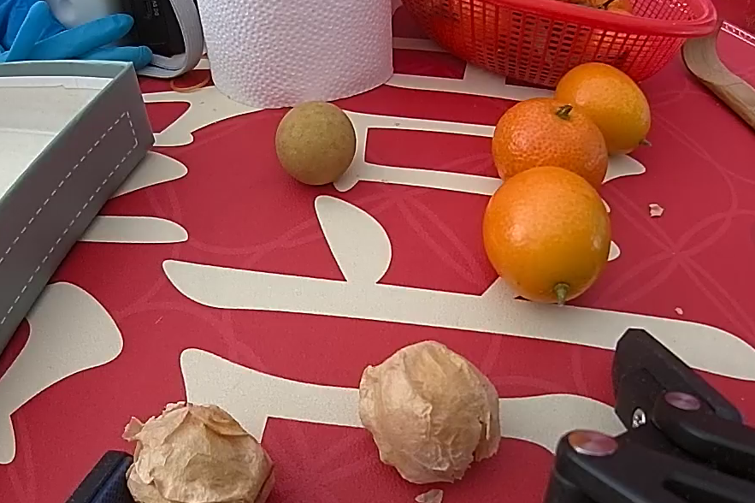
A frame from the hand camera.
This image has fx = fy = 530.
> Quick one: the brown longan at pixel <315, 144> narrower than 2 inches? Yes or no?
Yes
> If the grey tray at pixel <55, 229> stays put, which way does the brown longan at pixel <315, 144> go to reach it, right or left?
left
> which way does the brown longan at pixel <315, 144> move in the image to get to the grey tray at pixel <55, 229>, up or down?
down
